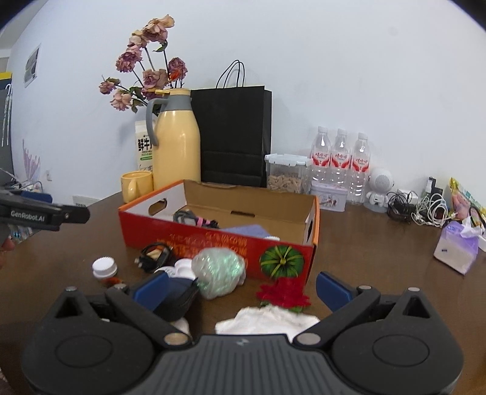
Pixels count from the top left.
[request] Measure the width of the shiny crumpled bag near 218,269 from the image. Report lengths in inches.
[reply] I'd say 2.5 in.
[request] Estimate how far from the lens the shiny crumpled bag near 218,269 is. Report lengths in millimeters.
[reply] About 261 mm.
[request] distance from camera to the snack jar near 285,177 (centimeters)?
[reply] It's roughly 61.0 cm from the lens.
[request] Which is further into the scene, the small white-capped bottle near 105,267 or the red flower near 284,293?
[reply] The small white-capped bottle, by depth.
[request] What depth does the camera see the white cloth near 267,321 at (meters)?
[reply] That's 0.225 m.
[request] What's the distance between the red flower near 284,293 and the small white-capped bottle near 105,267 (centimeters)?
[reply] Straight line: 26.0 cm.
